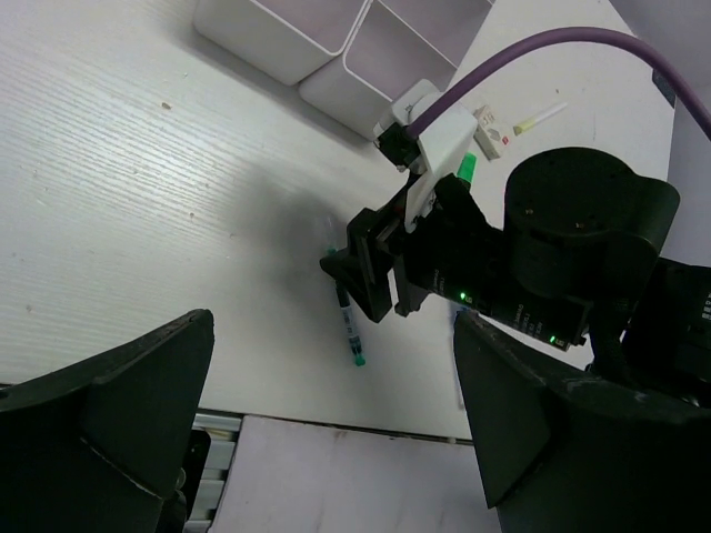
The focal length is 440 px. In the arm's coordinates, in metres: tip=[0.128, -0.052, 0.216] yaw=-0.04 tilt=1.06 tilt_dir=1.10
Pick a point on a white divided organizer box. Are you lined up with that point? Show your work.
White divided organizer box: pixel (418, 39)
Going straight down, the gripper lands at: (171, 300)
Offset right in the image ≈ 0.154 m
Offset up in the image ≈ 0.200 m
Image right, in the arm's axes = (cos(yaw), sin(yaw)) = (cos(-0.04), sin(-0.04)) = (0.999, -0.040)
Image up, in the arm's axes = (-sin(yaw), cos(yaw)) = (0.040, 0.999)
Move = offset right * image right + offset up * image up = 0.154 * (0.999, -0.040) + 0.200 * (0.040, 0.999) = (0.162, 0.194) m
New position = tip + move = (0.128, -0.052) + (0.162, 0.194) = (0.290, 0.142) m
Length of the move = sqrt(0.162^2 + 0.194^2) = 0.253 m
Lined up (within 0.02 m)? 0.253 >= 0.02, so no
